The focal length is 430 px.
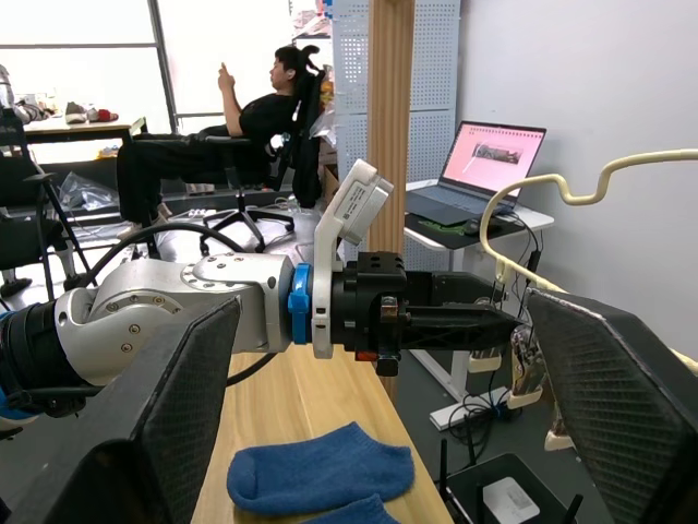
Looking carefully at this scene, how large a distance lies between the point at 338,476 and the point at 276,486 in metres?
0.058

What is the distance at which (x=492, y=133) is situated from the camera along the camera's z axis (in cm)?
134.5

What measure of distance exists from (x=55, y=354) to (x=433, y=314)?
21.8 cm

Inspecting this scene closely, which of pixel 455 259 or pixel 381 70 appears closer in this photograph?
pixel 381 70

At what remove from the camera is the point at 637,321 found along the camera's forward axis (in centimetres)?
7.5

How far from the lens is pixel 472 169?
138.5cm

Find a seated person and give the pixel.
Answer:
[218,131]

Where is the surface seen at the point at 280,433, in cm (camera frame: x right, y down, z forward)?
(-7.4, 18.8, 46.0)

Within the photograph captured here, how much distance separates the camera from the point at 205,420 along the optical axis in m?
0.082

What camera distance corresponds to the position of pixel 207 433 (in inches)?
3.29

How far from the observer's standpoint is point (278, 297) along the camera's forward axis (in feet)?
0.816

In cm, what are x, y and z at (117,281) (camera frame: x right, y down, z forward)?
(-13.1, 1.2, 23.9)

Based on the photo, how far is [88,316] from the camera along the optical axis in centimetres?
24.2

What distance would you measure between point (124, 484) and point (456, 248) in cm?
103.0

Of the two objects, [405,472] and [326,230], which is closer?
[326,230]

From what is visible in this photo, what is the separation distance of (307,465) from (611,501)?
38.6 cm

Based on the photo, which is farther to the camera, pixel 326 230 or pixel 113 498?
pixel 326 230

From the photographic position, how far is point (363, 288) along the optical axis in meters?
0.255
